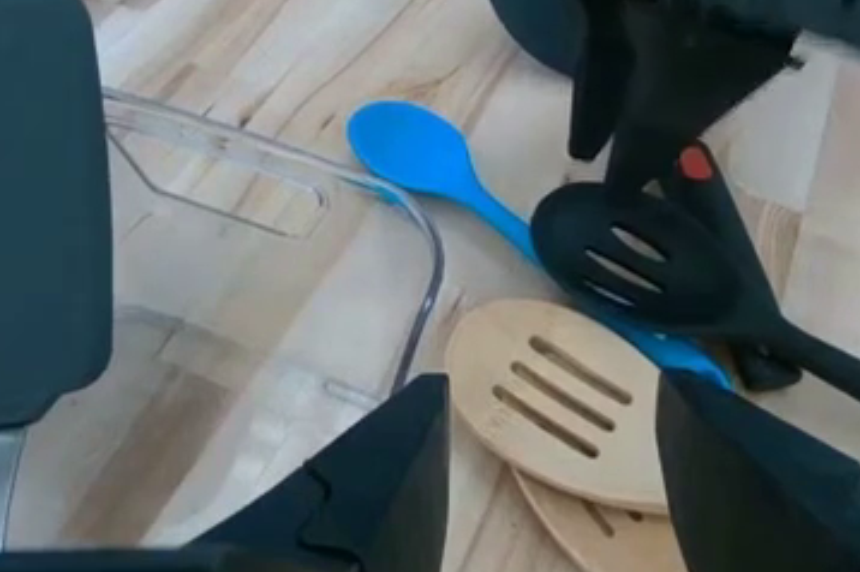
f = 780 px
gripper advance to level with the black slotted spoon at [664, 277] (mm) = 174
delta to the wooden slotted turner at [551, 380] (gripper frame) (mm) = right by 11; down by 75; forward by 149
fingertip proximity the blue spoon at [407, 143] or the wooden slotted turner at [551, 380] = wooden slotted turner
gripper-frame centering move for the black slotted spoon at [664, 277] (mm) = right by 53; down by 45
